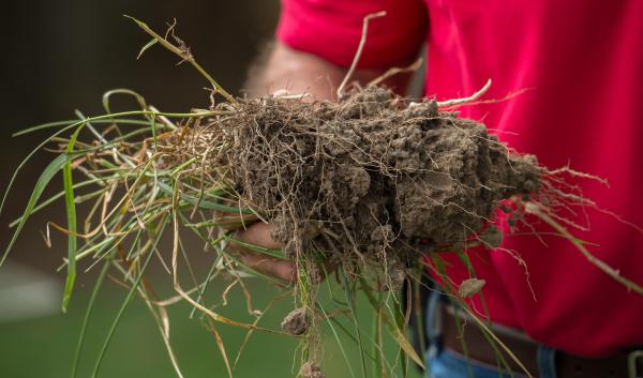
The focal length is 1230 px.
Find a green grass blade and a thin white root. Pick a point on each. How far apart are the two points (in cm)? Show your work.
Green grass blade: at (71, 221), depth ≈ 69.4 cm
Thin white root: at (358, 50), depth ≈ 82.5 cm
Difference in the image plane ≈ 20.0 cm
Depth difference = 82.5 - 69.4 = 13.1 cm
Distance = √(difference in the image plane² + depth difference²) = √(20.0² + 13.1²) = 23.9 cm
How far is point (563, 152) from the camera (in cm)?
79.4
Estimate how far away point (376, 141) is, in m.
0.68
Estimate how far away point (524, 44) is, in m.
0.79
